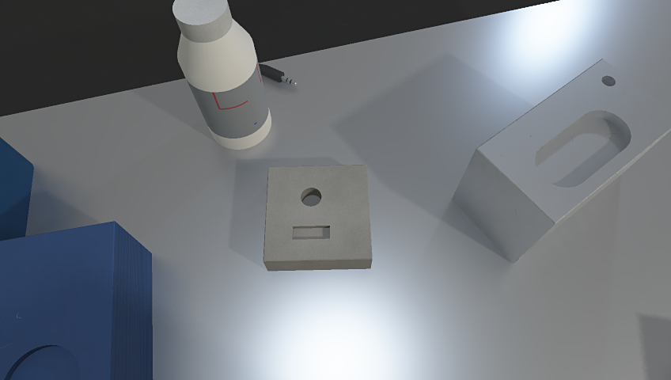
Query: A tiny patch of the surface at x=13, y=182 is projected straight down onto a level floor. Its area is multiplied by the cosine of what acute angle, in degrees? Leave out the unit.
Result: 90
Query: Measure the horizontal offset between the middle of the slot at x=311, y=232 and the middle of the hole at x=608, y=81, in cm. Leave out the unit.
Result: 19.9
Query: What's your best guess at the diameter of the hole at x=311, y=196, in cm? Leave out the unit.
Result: 1.4
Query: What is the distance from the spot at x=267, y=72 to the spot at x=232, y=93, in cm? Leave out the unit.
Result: 8.6
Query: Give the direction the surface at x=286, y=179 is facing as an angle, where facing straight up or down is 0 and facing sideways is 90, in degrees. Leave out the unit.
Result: 0
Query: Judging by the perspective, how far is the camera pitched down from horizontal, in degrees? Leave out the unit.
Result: 63
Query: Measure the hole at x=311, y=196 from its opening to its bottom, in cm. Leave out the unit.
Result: 1.1
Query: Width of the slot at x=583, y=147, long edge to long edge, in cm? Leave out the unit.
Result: 2.9
